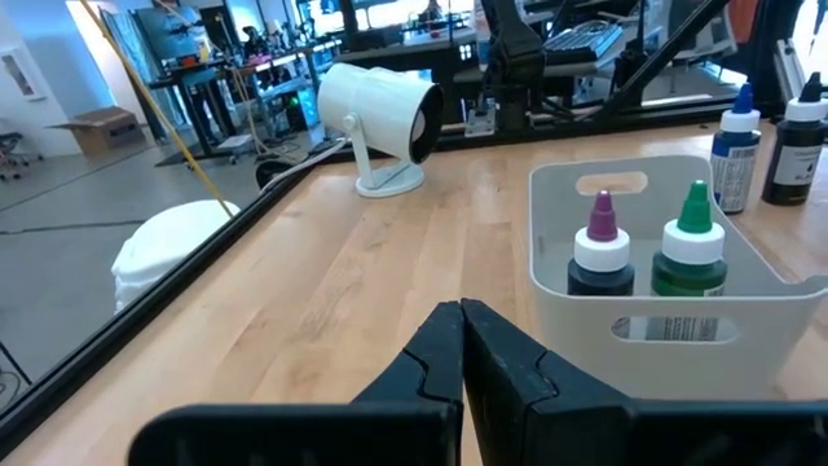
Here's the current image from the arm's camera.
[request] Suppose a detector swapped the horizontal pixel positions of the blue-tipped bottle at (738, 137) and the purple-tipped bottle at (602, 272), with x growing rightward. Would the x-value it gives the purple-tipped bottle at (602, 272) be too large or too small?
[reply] too large
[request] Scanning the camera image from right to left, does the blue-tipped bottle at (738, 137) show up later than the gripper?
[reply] no
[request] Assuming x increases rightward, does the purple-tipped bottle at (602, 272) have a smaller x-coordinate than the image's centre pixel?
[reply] no
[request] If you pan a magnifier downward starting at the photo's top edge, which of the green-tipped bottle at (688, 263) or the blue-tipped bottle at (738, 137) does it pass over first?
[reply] the blue-tipped bottle
